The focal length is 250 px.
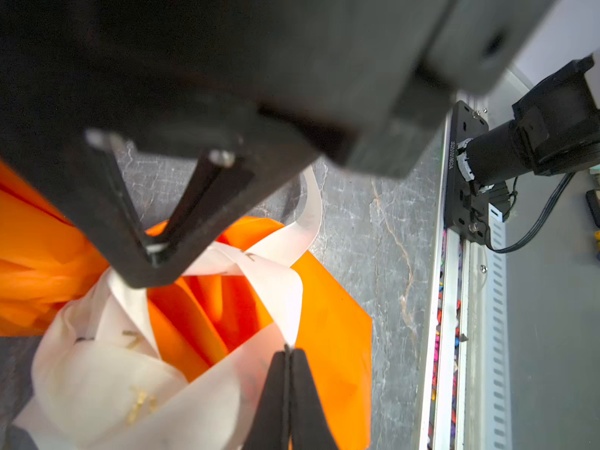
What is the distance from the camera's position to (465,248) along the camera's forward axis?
1.089 ft

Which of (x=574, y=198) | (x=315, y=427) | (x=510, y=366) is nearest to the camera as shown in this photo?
(x=315, y=427)

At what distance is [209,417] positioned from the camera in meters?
0.08

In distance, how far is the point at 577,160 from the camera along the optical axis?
259 mm

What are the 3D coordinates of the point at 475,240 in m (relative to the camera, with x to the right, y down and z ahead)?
(0.214, 0.017, 0.327)

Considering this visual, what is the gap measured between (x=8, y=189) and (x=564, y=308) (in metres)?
0.60

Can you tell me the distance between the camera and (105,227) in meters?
0.06

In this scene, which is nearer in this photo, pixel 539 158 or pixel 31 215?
pixel 31 215

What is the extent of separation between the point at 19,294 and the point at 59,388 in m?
0.04

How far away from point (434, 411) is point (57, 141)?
325mm

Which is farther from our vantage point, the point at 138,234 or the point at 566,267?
the point at 566,267

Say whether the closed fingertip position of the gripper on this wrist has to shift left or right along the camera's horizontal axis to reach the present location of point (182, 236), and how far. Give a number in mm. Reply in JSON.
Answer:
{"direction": "left", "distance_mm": 31}

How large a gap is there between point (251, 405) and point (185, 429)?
0.02 metres

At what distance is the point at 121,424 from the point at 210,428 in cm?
2.7

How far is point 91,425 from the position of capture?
2.89 inches

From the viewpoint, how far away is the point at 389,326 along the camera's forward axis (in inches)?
9.69

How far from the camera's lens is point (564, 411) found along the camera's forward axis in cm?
34.6

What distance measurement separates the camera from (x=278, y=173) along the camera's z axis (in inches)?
2.47

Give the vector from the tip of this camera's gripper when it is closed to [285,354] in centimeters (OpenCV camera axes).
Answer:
(0.2, -0.8, -0.6)

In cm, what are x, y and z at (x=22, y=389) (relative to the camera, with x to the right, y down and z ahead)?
(-14.7, 8.1, 12.5)

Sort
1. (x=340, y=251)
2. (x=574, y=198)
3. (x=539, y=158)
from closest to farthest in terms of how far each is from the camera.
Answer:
1. (x=340, y=251)
2. (x=539, y=158)
3. (x=574, y=198)

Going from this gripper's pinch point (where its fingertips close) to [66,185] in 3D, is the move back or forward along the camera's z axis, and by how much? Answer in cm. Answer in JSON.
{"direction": "back", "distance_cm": 4.8}

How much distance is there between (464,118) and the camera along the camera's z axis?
38.2cm

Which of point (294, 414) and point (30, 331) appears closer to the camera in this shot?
point (294, 414)

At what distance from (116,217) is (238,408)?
0.229ft

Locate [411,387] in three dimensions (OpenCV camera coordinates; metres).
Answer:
(0.102, 0.140, 0.243)

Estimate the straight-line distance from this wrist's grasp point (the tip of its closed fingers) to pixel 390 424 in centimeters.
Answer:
18.9
